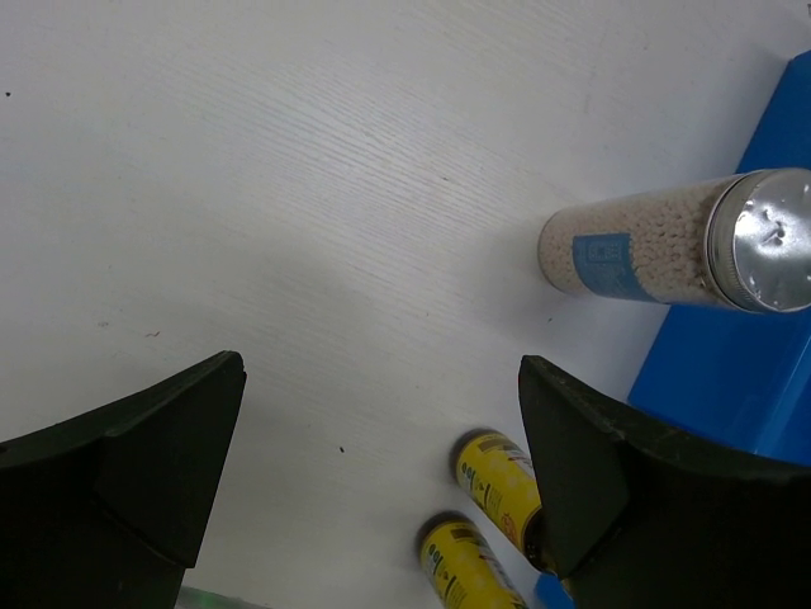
Compared with the jaws, the cylinder seen at (x=460, y=565) is off to the right.
